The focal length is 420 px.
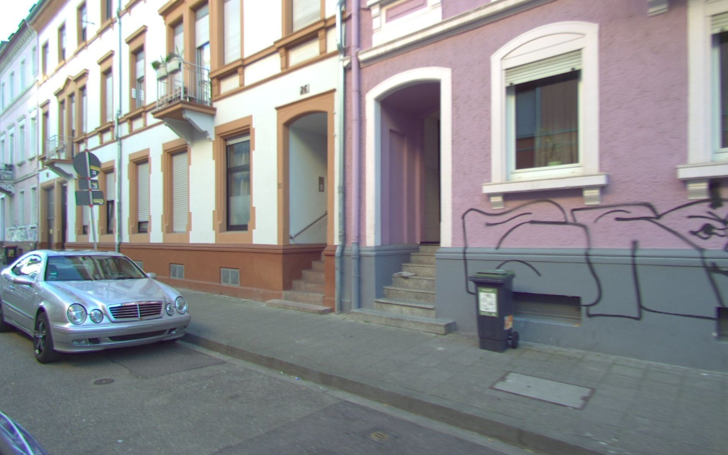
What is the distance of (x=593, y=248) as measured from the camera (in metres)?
4.93

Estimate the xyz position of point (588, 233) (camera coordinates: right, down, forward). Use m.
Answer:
(2.63, 0.07, 5.01)

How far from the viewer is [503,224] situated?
5.69 meters

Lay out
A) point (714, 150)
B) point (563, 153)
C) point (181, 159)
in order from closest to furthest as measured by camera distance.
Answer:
point (714, 150)
point (563, 153)
point (181, 159)

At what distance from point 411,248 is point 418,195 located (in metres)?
1.02

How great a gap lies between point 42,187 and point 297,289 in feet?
61.7

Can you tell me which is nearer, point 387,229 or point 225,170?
point 387,229

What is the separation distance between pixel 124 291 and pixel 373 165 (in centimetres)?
414

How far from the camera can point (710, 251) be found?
430 centimetres

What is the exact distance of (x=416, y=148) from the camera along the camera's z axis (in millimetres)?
8122

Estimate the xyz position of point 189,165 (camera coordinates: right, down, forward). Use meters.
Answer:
(-4.59, -1.58, 11.09)

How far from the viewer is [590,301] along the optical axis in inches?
195

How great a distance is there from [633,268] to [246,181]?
835 cm

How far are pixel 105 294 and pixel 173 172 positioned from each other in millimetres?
7524

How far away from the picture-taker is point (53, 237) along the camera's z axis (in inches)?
788

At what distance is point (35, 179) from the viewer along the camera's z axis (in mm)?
21322

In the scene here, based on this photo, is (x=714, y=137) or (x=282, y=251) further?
(x=282, y=251)

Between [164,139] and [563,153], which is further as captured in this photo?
[164,139]

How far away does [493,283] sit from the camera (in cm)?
493

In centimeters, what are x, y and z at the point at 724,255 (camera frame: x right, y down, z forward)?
(354, 27, 420)

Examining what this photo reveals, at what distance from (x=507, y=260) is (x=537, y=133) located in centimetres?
188

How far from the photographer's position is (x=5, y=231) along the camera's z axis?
26.9m

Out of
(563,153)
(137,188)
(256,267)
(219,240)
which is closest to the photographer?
(563,153)
